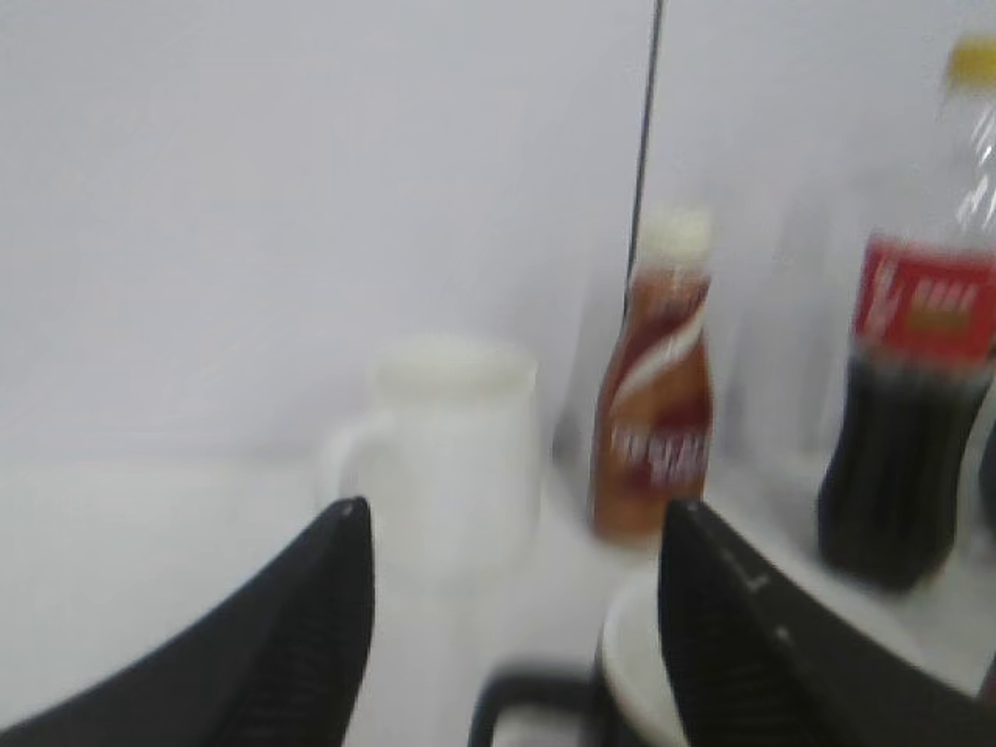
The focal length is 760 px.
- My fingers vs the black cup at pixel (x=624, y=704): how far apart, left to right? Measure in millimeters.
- Right: 26 mm
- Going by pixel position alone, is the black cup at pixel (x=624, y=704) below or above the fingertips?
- Below
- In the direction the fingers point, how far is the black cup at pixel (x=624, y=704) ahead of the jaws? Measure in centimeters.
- Roughly 3.8 cm
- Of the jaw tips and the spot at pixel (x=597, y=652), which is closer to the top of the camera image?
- The jaw tips
